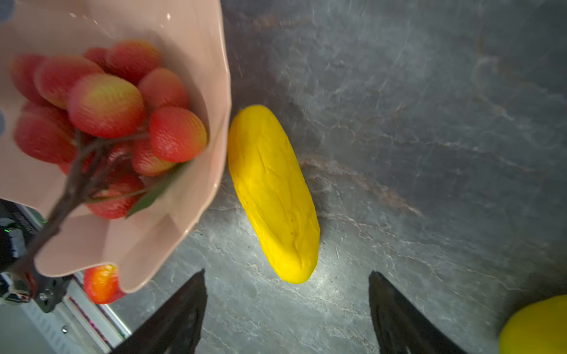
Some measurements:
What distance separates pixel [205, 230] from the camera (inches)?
7.7 in
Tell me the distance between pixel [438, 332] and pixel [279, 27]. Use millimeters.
192 mm
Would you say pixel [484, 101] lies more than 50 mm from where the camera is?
Yes
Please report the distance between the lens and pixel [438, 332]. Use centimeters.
6.4 cm
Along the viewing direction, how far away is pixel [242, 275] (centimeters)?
18.8 cm
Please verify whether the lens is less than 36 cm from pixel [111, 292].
Yes
